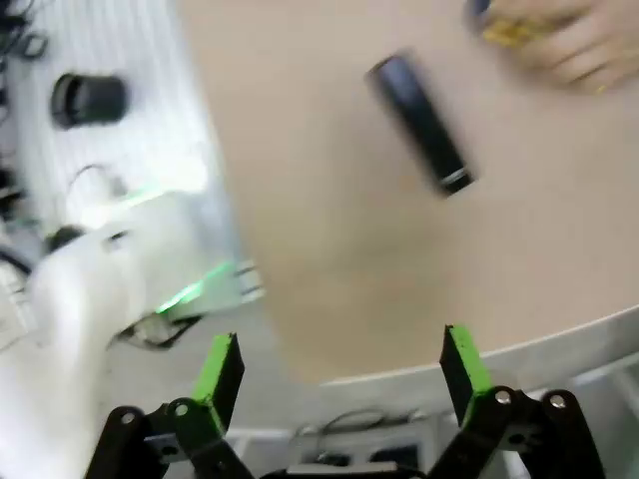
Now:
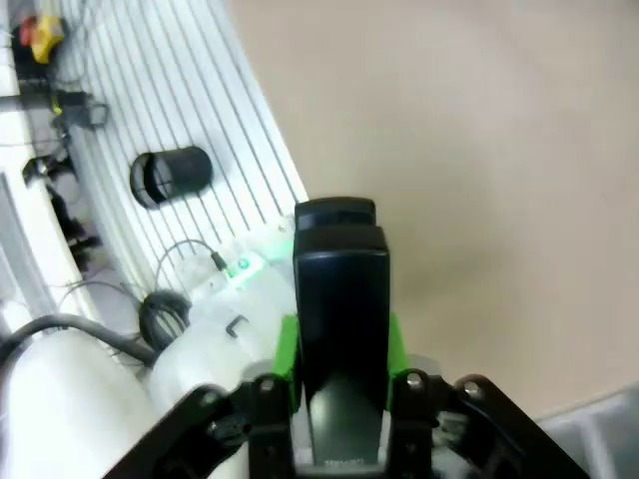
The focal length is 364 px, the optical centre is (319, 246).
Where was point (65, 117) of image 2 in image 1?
[4, 46]
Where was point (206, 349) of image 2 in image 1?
[87, 254]
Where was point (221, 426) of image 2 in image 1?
on the gripper
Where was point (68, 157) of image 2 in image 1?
[4, 87]
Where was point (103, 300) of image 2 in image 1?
[14, 232]
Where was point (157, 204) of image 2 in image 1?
[73, 125]
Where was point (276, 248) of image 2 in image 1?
[177, 179]
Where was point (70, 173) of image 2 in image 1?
[3, 104]
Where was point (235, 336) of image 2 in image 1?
[118, 247]
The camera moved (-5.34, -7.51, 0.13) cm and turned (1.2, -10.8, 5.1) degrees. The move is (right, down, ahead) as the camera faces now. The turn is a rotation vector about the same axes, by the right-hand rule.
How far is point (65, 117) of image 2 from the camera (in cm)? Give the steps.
Same point in image 1: (4, 46)
Lens distortion: too large to triangulate
Depth by eye ≈ 47.0 cm
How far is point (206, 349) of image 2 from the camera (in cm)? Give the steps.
Same point in image 1: (87, 254)
Lens distortion: too large to triangulate
Depth by eye ≈ 36.0 cm
